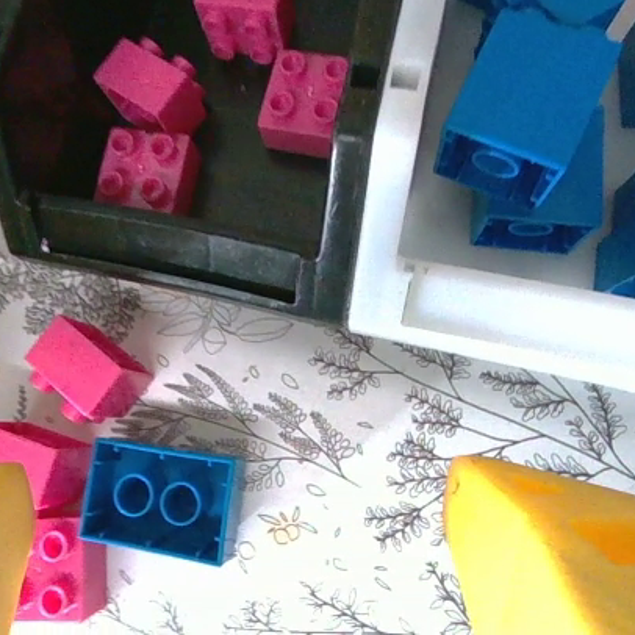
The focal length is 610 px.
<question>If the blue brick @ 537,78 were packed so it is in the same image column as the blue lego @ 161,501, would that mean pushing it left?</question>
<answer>Yes</answer>
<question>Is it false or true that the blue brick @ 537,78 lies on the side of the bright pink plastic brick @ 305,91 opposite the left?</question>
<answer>True</answer>
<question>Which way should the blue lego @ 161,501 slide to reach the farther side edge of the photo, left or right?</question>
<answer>Right</answer>
